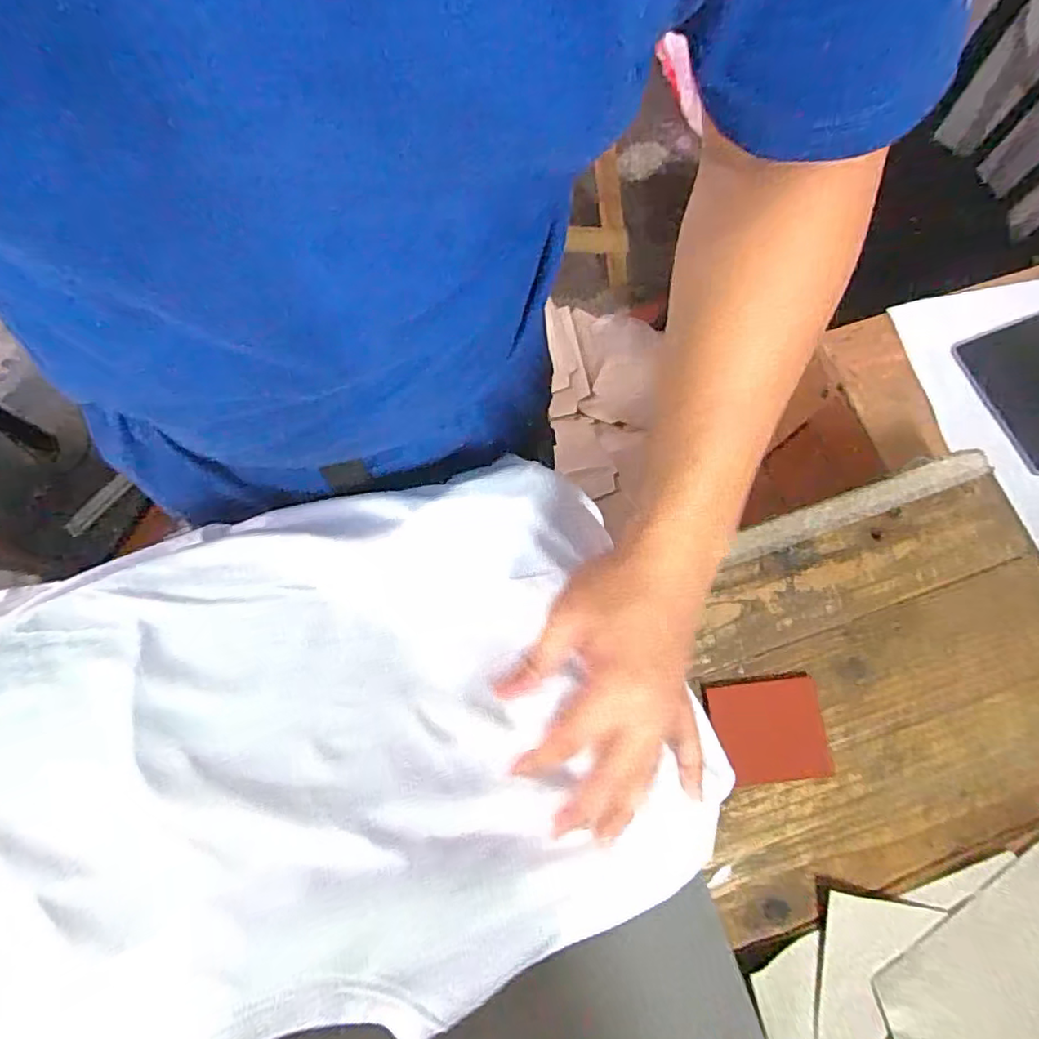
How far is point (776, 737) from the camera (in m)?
0.477
